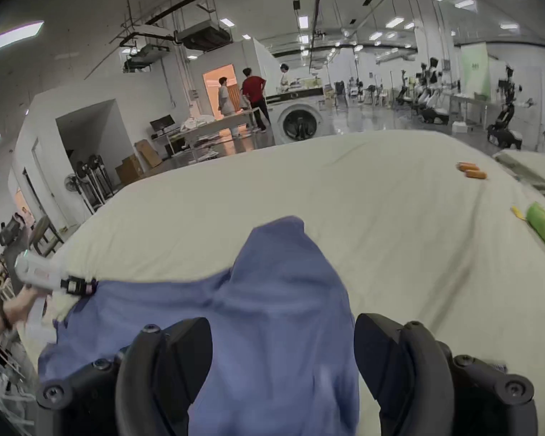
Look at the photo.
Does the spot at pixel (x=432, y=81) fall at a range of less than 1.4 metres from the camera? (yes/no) no
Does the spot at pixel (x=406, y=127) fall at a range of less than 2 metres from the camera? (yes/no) no
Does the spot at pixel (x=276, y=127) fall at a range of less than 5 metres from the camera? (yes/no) yes
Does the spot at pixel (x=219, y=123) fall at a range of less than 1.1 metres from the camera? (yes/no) no
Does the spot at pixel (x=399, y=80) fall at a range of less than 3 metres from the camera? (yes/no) no
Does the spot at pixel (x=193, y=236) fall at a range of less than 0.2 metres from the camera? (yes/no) no
